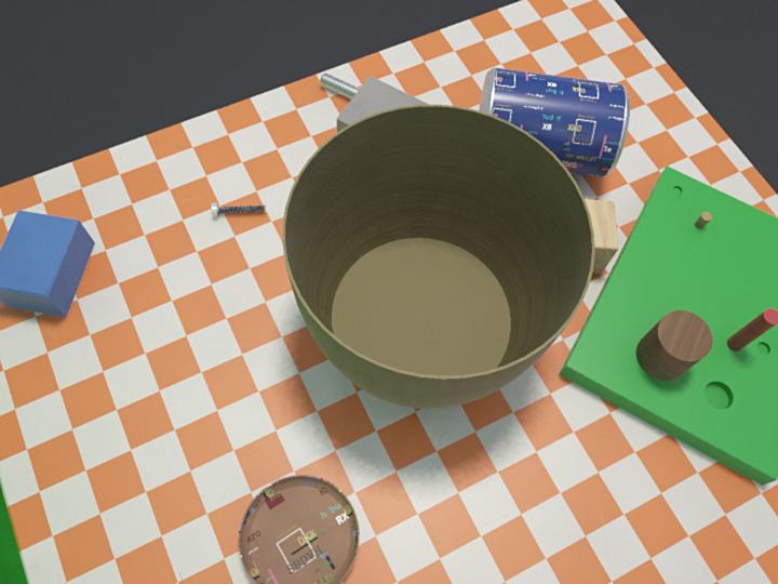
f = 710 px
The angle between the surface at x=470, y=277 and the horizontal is 0°.
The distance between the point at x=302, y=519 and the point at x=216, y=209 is 246mm.
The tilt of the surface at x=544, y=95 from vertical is 83°.
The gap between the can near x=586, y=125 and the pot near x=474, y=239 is 53mm.
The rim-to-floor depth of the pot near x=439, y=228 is 132mm.
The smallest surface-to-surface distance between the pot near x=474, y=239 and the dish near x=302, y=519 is 64mm.
